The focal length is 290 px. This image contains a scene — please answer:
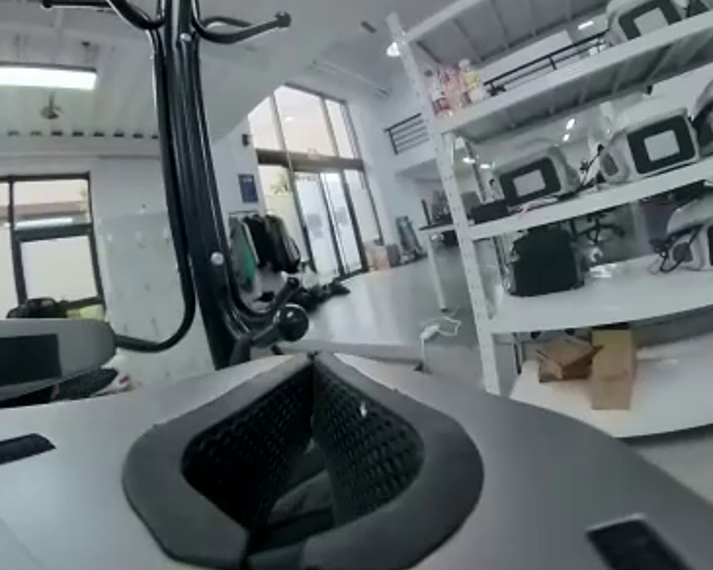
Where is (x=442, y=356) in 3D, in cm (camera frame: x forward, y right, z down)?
(190.6, 54.2, 45.8)

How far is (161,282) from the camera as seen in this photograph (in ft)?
8.57

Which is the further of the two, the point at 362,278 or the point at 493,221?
the point at 362,278

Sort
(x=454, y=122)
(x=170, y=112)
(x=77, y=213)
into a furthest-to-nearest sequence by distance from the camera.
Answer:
1. (x=77, y=213)
2. (x=454, y=122)
3. (x=170, y=112)

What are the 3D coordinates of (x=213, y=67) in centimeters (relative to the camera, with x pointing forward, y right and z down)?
(184.3, -118.1, -179.8)

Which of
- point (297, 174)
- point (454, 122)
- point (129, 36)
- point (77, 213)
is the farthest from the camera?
point (297, 174)

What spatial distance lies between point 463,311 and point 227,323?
2.40m

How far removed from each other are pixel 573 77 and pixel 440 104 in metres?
0.48

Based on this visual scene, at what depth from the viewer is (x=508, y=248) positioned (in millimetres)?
1502

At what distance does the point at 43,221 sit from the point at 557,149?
430.9 centimetres

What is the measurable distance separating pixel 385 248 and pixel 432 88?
552.5 cm

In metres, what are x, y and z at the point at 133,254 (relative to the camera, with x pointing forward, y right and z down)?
(2.384, -2.143, -0.201)

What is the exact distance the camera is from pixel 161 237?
102.30 inches

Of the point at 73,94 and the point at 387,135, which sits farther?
the point at 387,135

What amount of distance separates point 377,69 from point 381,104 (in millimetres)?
1022

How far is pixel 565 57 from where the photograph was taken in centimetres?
411.8

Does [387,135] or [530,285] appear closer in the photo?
[530,285]

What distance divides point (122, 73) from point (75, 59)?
1.418ft

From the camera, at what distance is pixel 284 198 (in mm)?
4853

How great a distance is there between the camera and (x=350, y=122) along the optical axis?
6.59 meters

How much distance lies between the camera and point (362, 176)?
6.71m

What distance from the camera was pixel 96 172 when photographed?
2367 millimetres

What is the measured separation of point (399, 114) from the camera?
6.68m
